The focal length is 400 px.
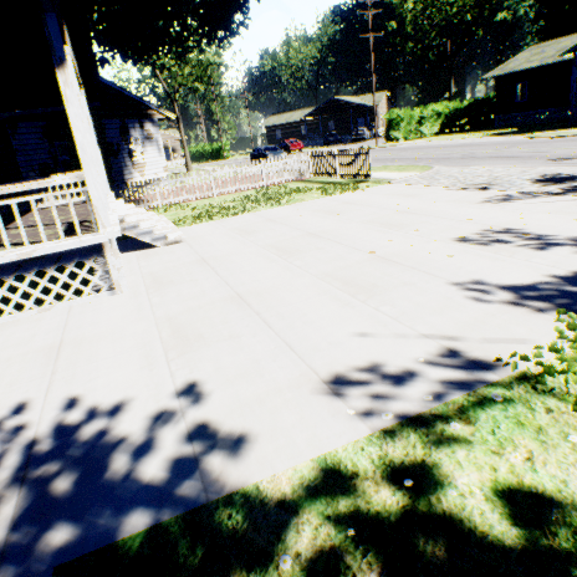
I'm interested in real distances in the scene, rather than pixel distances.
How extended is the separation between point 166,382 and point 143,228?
20.6 feet

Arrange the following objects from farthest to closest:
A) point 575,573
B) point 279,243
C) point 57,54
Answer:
point 279,243 > point 57,54 > point 575,573

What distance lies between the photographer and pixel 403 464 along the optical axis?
275 centimetres

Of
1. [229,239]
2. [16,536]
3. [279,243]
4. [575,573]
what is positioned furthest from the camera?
[229,239]

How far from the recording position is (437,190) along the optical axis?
11.8m

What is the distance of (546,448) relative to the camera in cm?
277

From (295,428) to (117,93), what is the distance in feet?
78.0

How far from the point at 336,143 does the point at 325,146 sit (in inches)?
146

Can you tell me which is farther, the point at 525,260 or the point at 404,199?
the point at 404,199

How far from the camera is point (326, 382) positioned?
3679 mm

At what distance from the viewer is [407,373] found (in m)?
3.67

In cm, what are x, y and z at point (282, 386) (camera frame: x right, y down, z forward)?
(-7, 88, 369)

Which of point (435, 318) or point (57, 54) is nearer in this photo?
point (435, 318)

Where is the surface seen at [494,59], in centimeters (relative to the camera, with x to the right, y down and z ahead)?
(4053, -4571, 7984)

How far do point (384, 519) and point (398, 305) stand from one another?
2920mm

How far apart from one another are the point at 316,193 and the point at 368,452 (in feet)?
40.8

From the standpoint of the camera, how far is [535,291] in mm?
4903

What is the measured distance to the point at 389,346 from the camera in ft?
13.6

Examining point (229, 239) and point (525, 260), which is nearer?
point (525, 260)

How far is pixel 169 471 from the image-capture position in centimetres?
287

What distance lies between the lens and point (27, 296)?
23.7ft

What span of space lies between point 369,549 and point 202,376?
87.9 inches

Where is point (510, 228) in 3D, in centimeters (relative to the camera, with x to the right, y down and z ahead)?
(393, -110, 740)
